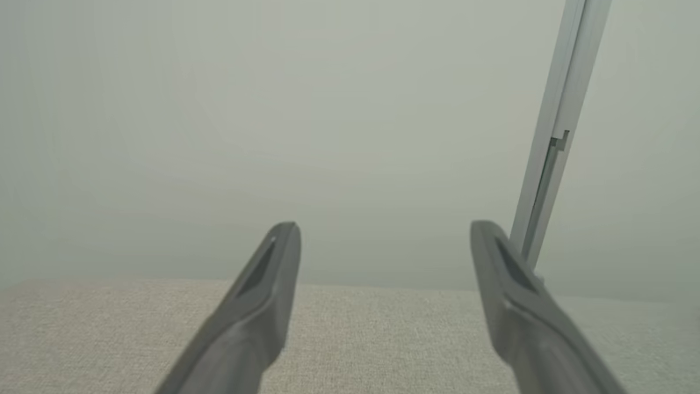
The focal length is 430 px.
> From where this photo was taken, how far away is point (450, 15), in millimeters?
602 millimeters
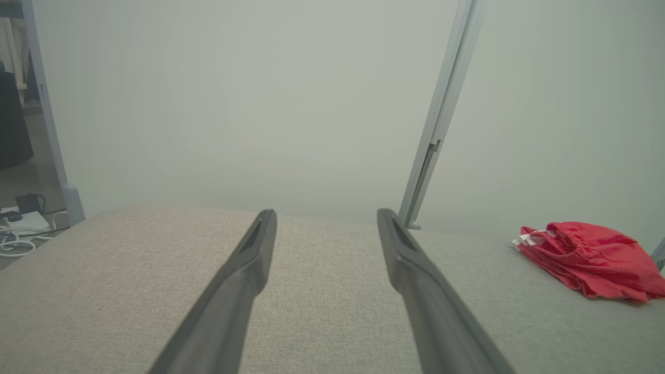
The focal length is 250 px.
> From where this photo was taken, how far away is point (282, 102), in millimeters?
639 millimeters
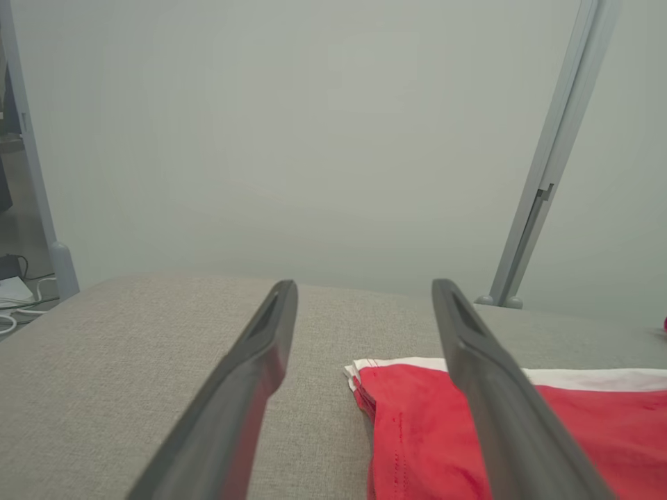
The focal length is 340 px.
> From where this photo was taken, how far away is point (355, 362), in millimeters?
282 millimeters
